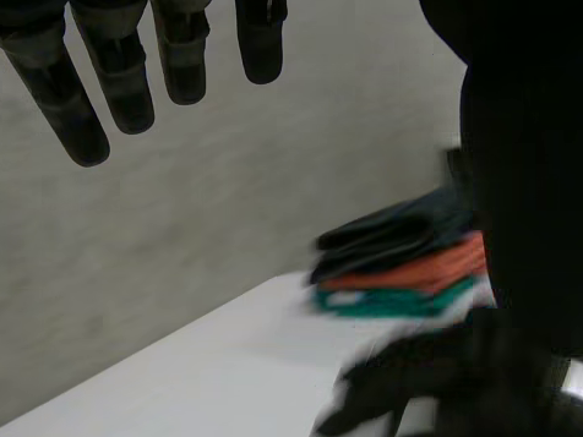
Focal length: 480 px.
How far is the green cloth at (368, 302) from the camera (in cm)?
71.1
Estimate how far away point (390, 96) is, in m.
1.44
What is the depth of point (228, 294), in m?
0.95
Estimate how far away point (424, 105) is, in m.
1.62
